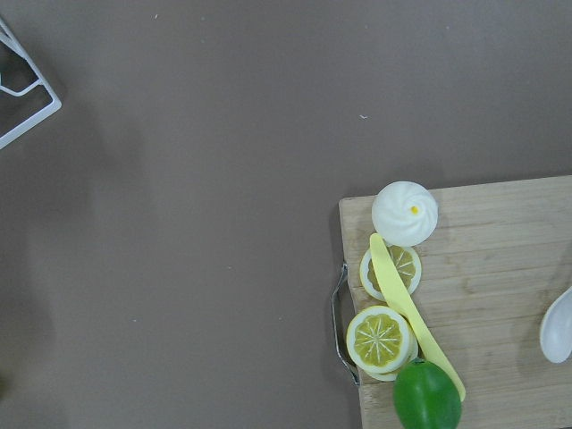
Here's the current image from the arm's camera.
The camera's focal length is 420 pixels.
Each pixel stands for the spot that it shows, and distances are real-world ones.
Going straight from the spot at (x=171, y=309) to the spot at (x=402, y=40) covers 35.5 cm.
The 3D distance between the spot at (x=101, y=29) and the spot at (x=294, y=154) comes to 23.0 cm.
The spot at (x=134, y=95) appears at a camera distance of 41.0 cm.
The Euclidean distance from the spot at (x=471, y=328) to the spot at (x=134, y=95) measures 39.5 cm.
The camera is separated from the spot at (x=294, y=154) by 41.3 cm.
